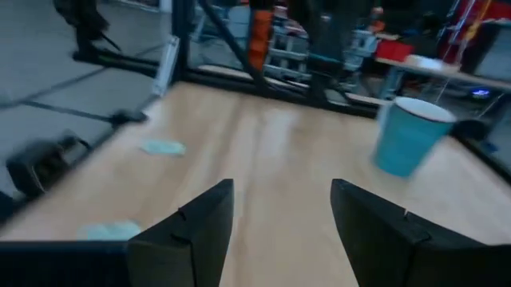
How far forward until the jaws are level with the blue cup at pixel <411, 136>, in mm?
287 millimeters
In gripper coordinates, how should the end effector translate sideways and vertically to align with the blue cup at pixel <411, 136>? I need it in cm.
23.3 centimeters right, then 7.4 centimeters down
